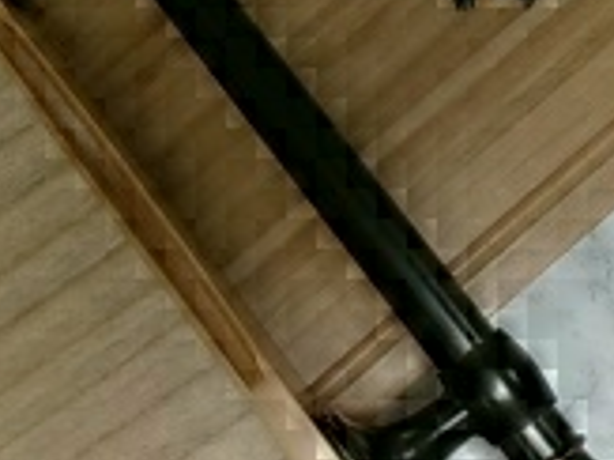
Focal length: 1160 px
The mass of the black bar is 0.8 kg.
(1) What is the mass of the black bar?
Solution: 0.8 kg
(2) Distance of the black bar handle at pixel 273,122 from the lens, in cm?
Solution: 37.8 cm.
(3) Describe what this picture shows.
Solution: A glossy black bar with a joint at its lower end runs diagonally in front of light brown wooden panels, with a pale grey surface at the right.
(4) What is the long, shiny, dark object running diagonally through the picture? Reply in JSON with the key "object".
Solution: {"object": "black bar"}
(5) How much distance separates the camera from the point at pixel 499,145, in cm?
Solution: 43.4 cm.
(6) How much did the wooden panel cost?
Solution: Can't tell from the photo.
